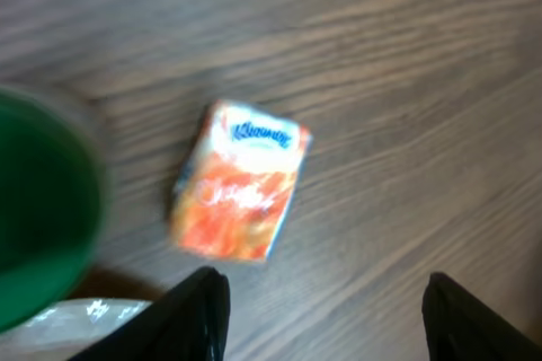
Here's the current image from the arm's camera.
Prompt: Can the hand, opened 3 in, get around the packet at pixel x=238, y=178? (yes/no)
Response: Yes.

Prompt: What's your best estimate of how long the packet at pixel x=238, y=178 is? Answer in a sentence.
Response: That's around 2.9 in.

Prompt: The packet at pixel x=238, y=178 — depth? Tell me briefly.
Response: Approximately 6.7 in.

